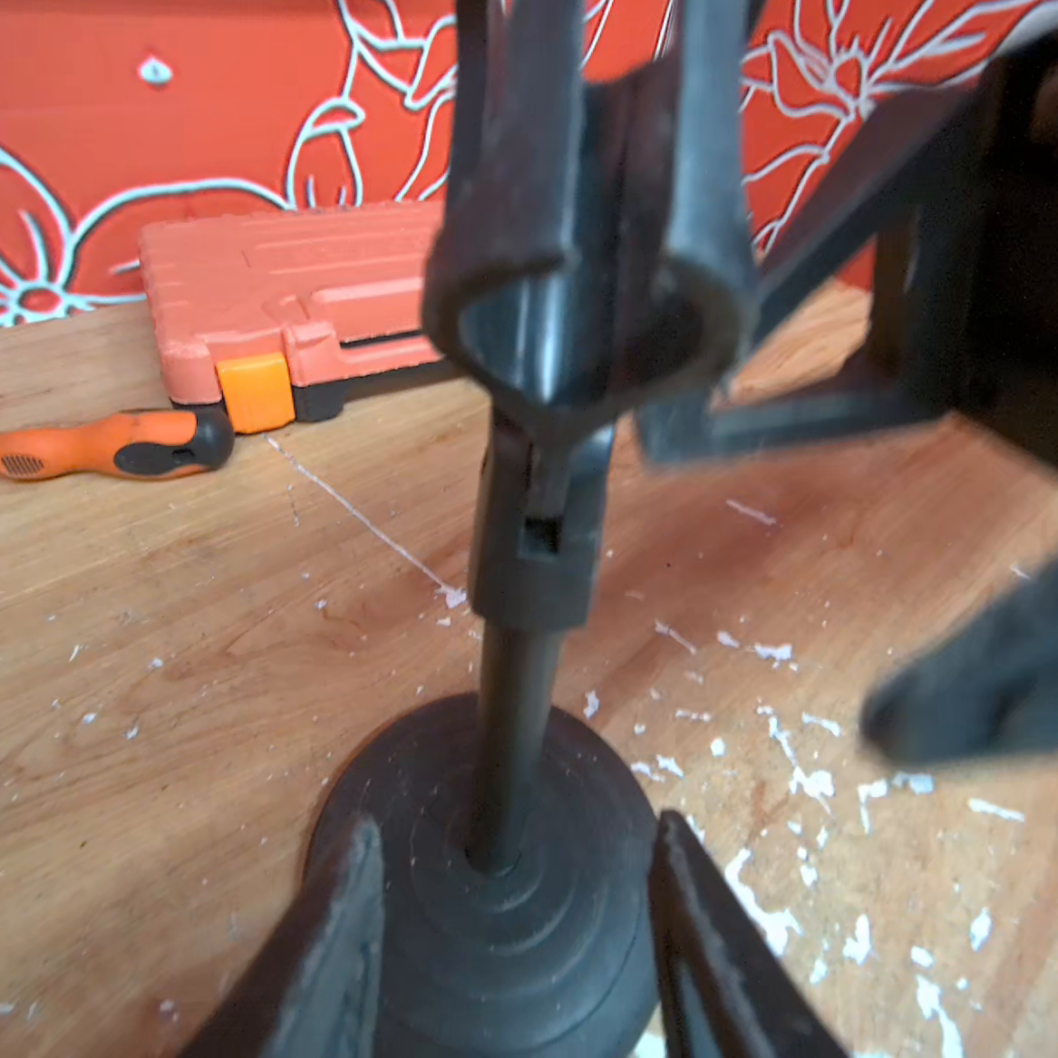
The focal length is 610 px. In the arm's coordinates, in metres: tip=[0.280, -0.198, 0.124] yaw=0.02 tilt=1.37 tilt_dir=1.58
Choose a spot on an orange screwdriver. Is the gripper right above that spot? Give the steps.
Orange screwdriver: at (135, 443)
Spot straight below the gripper: (486, 1029)
Offset right in the picture ≈ -0.179 m
Offset up in the picture ≈ 0.205 m
Picture right, in the arm's axes = (cos(yaw), sin(yaw)) = (cos(0.02), sin(0.02)) = (1.000, 0.020)
Picture up, in the arm's axes = (-sin(yaw), cos(yaw)) = (-0.020, 1.000)
Move = offset right · picture right + offset up · picture up = -0.179 · (1.000, 0.020) + 0.205 · (-0.020, 1.000) = (-0.183, 0.201) m
Goal = tip + move = (0.280, -0.198) + (-0.183, 0.201) = (0.097, 0.003) m
Distance to move = √((-0.183)² + 0.201²) = 0.272 m
Lined up (within 0.02 m)? 0.272 ≥ 0.02, so no
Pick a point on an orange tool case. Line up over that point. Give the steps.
Orange tool case: at (286, 296)
Spot straight below the gripper: (486, 1029)
Offset right in the picture ≈ -0.130 m
Offset up in the picture ≈ 0.306 m
Picture right, in the arm's axes = (cos(yaw), sin(yaw)) = (cos(0.02), sin(0.02)) = (1.000, 0.020)
Picture up, in the arm's axes = (-sin(yaw), cos(yaw)) = (-0.020, 1.000)
Move = offset right · picture right + offset up · picture up = -0.130 · (1.000, 0.020) + 0.306 · (-0.020, 1.000) = (-0.136, 0.303) m
Goal = tip + move = (0.280, -0.198) + (-0.136, 0.303) = (0.144, 0.105) m
Distance to move = √((-0.136)² + 0.303²) = 0.332 m
Already lined up (within 0.02 m)? 0.332 ≥ 0.02, so no
